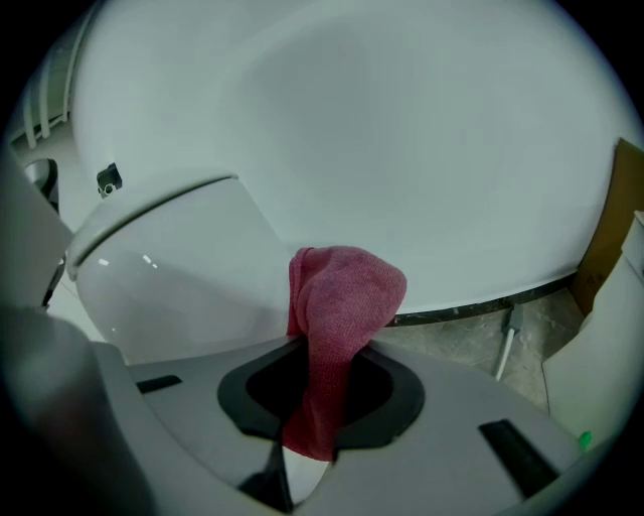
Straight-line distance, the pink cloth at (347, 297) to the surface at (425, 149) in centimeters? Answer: 26.1 centimetres
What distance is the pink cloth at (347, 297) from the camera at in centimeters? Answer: 8.6 centimetres
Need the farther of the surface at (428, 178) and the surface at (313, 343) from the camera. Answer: the surface at (428, 178)
